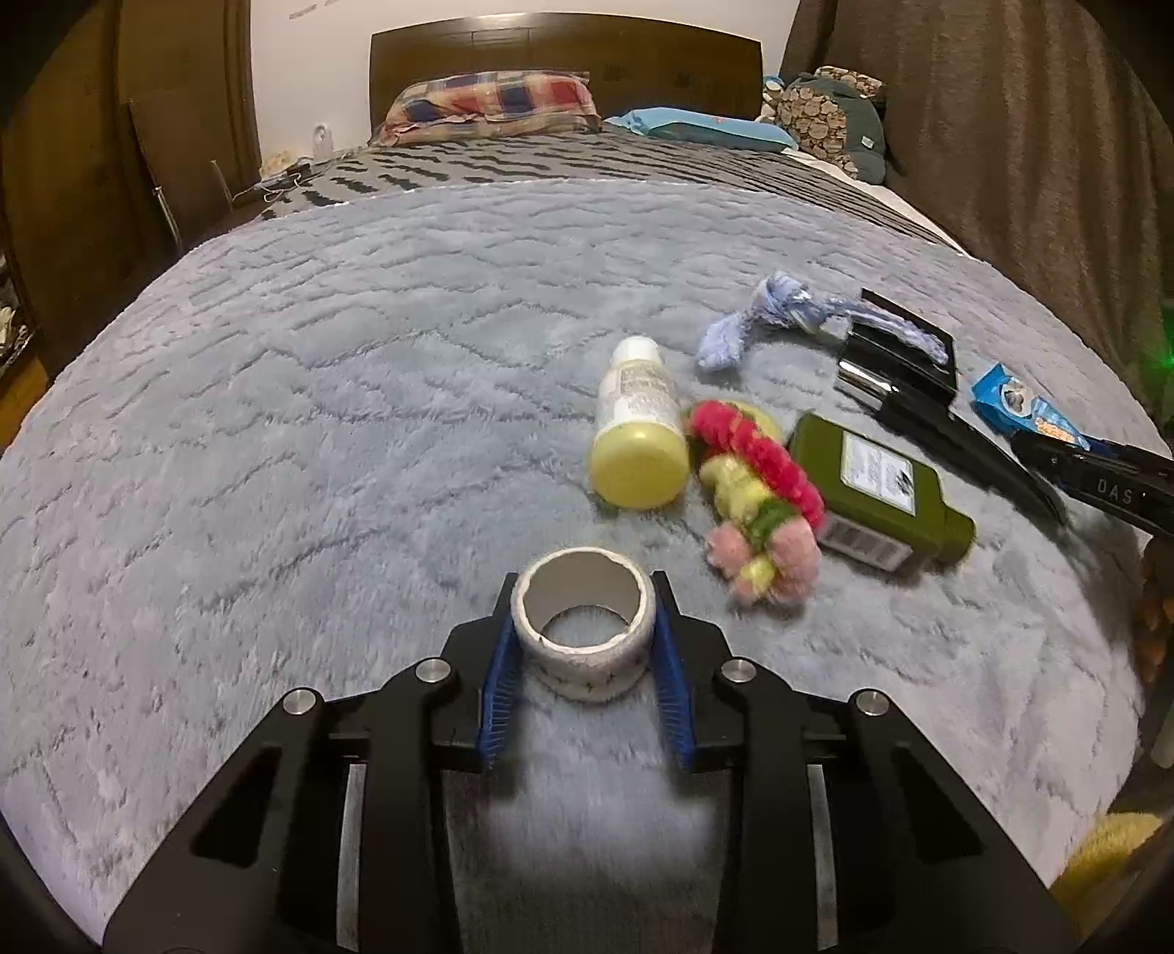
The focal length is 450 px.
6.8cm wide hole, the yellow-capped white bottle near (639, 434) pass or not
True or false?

true

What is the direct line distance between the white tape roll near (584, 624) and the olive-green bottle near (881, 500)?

10.2cm

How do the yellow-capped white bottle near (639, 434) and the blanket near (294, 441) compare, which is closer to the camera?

the yellow-capped white bottle

